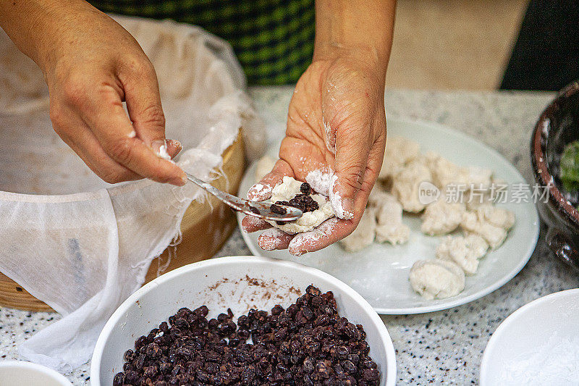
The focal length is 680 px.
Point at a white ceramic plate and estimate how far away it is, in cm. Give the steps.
Position in the image: (398, 261)
Edges: (255, 254), (533, 204)
Apparent size = √((533 - 255)² + (254 - 204)²) = 282 px
Physical size ≈ 26.2 cm
Distance from the camera = focal length · physical size / apparent size = 680 · 26.2 / 282 = 63.2 cm
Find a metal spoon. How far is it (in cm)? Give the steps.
Position in the image: (249, 205)
Edges: (187, 177), (298, 218)
Apparent size = √((298 - 187)² + (218 - 177)²) = 118 px
Physical size ≈ 9.4 cm
Distance from the camera = focal length · physical size / apparent size = 680 · 9.4 / 118 = 54.2 cm
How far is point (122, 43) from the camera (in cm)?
52.7
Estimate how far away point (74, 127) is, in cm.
50.9
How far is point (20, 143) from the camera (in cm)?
73.6
